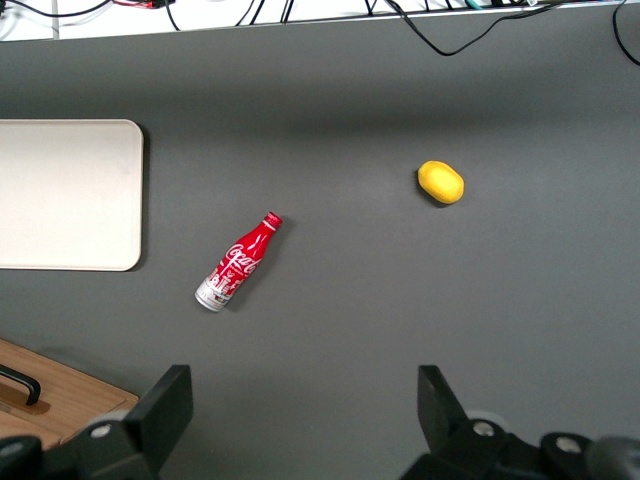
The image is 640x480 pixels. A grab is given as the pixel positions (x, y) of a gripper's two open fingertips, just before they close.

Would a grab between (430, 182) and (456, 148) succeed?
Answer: No

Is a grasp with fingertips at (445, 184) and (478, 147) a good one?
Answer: No

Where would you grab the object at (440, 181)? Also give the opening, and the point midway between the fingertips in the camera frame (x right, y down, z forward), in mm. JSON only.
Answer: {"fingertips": [[424, 199], [454, 168]], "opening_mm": 75, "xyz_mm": [198, -98, 664]}

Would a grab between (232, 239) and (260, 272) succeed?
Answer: Yes

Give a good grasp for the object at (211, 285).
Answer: [[227, 247], [258, 274]]

